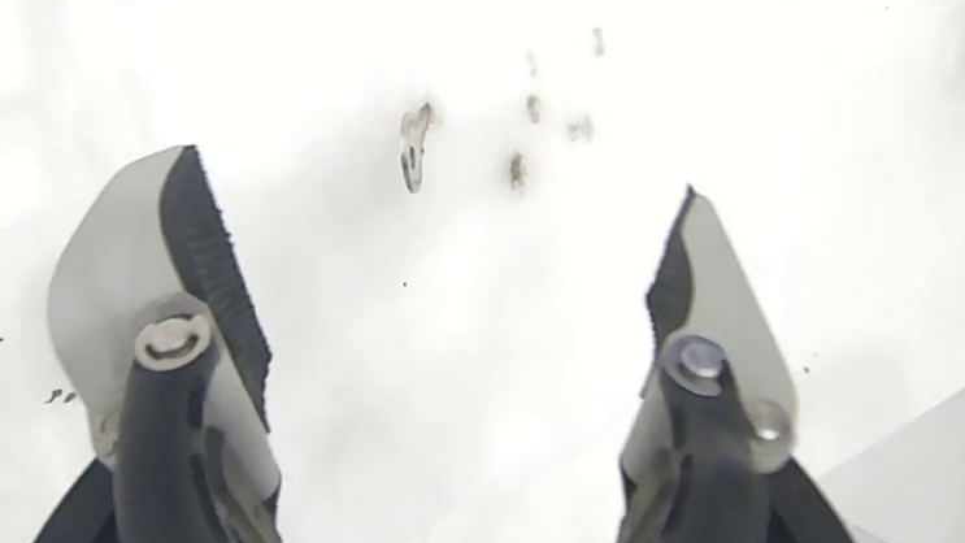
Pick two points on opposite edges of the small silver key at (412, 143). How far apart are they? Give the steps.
True span ~ 2.2 cm
Opposite edges: (404, 183), (421, 104)
Apparent span = sqrt((421 - 404)**2 + (183 - 104)**2) = 81 px
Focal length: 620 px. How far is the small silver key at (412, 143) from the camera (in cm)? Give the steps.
Depth = focal length * true span / apparent span = 620 * 2.2 / 81 = 16.8 cm
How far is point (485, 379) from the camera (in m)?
0.207
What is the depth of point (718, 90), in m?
0.212
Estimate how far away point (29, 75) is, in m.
0.135
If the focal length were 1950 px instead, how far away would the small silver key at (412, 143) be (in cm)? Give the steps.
Depth = focal length * true span / apparent span = 1950 * 2.2 / 81 = 53.0 cm
